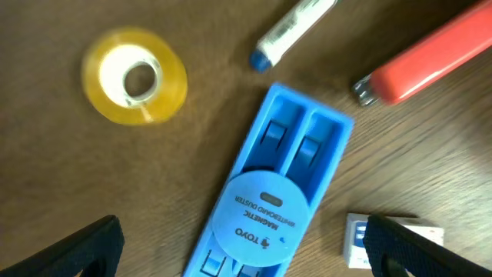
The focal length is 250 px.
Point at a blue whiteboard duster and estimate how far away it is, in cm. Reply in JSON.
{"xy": [277, 193], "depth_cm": 13.5}
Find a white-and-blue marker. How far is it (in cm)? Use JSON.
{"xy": [296, 27], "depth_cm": 14.1}
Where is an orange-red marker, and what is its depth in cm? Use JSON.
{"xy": [430, 57], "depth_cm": 11.8}
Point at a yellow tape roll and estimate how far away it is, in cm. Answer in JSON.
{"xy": [134, 77], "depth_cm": 15.9}
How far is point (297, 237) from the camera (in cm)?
13.6
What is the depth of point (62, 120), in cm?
16.2
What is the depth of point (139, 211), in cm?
16.5
